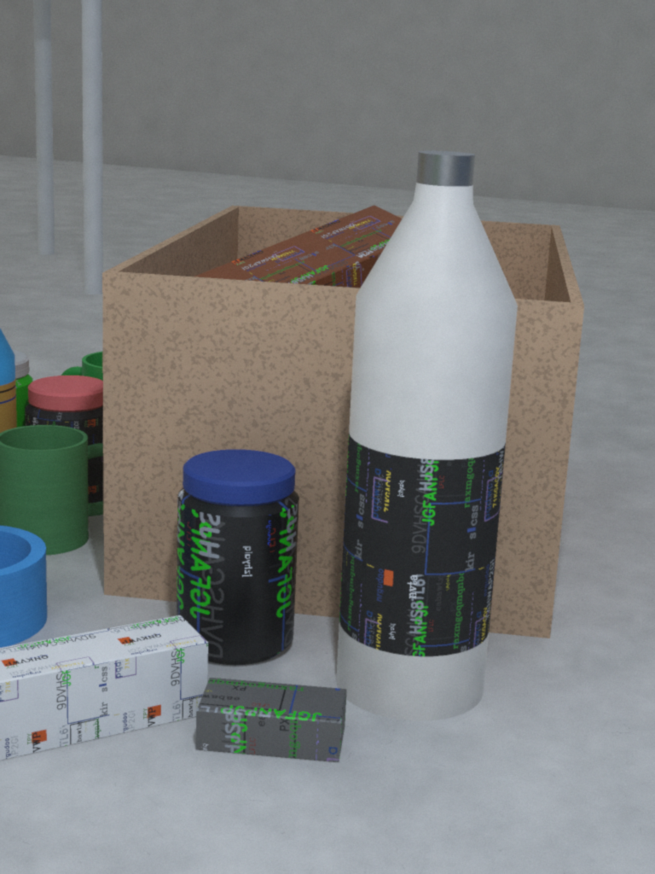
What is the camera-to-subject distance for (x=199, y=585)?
768 mm

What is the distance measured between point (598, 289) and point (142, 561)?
4.768 feet

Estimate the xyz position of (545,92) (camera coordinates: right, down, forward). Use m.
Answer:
(0.578, -0.912, 3.414)

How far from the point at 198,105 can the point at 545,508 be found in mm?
3209

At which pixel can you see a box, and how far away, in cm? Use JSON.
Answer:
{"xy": [271, 719], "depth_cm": 67.7}

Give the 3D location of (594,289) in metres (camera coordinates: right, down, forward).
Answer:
(0.447, -0.246, 2.154)

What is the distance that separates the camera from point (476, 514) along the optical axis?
702 mm

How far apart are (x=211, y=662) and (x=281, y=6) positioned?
10.355 ft

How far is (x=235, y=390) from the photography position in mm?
822

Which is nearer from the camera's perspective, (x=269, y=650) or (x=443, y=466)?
(x=443, y=466)

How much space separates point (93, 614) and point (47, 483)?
12.4cm

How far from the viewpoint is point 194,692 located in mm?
715

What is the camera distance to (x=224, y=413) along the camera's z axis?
0.827m

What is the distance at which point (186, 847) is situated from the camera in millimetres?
603

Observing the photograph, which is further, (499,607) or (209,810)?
(499,607)

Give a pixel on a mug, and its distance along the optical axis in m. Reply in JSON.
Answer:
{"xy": [48, 484], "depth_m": 0.922}

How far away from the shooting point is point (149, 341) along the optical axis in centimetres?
82.1

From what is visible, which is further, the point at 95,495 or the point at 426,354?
the point at 95,495

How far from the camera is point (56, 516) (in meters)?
0.932
